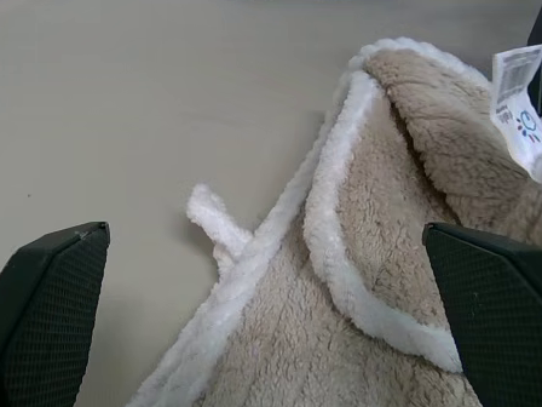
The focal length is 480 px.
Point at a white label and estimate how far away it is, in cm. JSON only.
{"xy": [515, 119], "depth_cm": 14.6}
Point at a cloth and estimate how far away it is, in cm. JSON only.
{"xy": [311, 373], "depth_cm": 12.5}
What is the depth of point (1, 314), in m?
0.064
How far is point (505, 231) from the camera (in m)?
0.146
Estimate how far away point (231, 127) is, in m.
0.244
